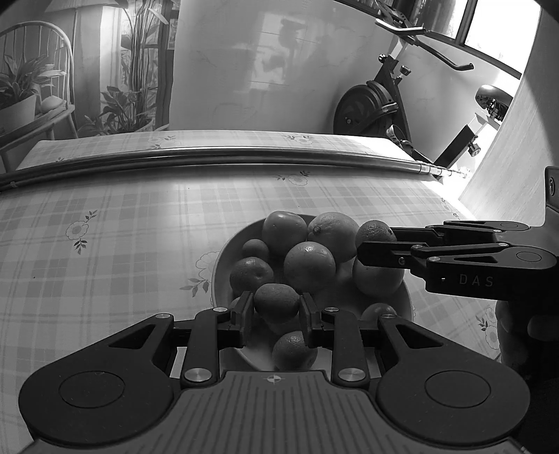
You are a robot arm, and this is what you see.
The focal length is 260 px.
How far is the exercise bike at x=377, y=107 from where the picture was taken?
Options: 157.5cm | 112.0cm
112.0cm
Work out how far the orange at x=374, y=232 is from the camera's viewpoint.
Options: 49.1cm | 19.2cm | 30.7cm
19.2cm
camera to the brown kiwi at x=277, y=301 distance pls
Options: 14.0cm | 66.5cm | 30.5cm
14.0cm
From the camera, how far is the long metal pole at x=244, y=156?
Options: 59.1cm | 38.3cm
38.3cm
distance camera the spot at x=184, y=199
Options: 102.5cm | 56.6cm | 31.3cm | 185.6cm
31.3cm
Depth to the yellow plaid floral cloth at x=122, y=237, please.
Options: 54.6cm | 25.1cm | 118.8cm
25.1cm
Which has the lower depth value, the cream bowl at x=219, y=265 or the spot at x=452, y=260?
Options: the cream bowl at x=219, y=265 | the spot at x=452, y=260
the spot at x=452, y=260
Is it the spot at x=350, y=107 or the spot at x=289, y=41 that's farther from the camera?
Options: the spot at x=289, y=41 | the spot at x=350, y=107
the spot at x=350, y=107
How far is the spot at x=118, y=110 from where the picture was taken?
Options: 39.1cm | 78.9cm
78.9cm
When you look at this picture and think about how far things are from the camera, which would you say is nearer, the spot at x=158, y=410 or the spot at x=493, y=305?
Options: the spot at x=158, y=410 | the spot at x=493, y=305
the spot at x=158, y=410
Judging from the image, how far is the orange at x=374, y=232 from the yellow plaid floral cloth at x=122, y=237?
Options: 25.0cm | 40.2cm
25.0cm
